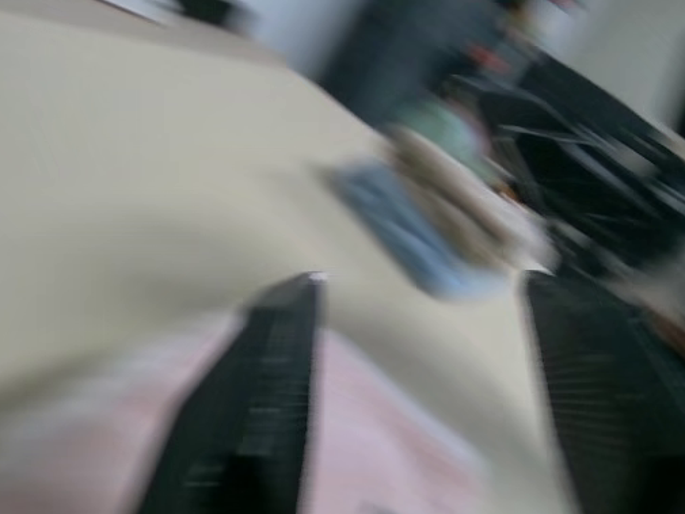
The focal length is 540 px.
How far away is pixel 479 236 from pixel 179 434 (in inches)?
15.94

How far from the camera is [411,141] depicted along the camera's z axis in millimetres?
477

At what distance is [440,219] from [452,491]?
250 mm

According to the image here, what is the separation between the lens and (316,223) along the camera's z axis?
0.425 m

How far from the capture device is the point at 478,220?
44.5 centimetres

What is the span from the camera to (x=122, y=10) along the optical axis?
59.0 centimetres

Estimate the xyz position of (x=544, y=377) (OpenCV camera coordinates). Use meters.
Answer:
(0.034, 0.021, 0.089)

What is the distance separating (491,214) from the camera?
44.7 centimetres

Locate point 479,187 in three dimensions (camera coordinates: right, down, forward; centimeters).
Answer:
(12.5, -6.2, 47.9)

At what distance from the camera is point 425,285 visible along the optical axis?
444mm

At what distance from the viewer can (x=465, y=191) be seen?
45.4 centimetres

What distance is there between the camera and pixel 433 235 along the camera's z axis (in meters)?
0.450

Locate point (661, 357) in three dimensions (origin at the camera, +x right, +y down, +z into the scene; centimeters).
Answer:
(4.1, 1.3, 6.6)

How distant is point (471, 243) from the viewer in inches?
17.52
